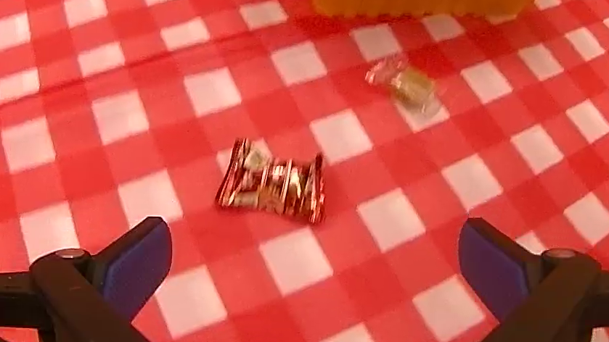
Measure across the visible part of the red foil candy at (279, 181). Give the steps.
Actual size ≈ 5.0 cm
Edges: (225, 172), (322, 189)
Apparent size = √((322 - 225)² + (189 - 172)²) = 98 px
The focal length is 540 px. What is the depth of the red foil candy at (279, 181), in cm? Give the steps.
Depth = focal length · actual size / apparent size = 540 · 5.0 / 98 = 27.6 cm
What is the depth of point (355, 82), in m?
0.330
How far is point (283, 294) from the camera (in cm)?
24.3
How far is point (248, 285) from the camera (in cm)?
24.4
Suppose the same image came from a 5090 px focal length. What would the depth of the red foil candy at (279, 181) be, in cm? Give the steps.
Depth = focal length · actual size / apparent size = 5090 · 5.0 / 98 = 259.7 cm
